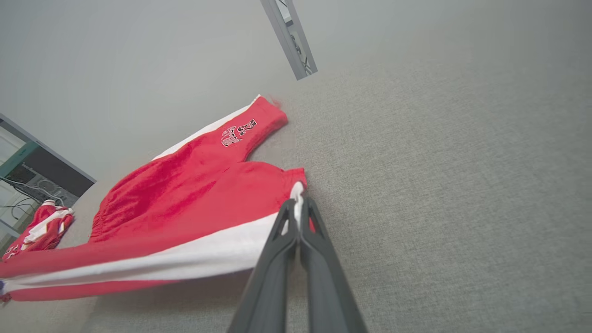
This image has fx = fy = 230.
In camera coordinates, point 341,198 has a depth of 19.9 cm.
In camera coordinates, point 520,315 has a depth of 11.5 cm.
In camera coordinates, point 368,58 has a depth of 36.0 cm.
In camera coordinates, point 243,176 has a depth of 23.4 cm.
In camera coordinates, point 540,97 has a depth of 18.2 cm.
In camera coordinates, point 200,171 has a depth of 30.8 cm.
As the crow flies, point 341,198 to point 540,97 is 18.6 cm.
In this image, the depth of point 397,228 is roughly 16.4 cm.
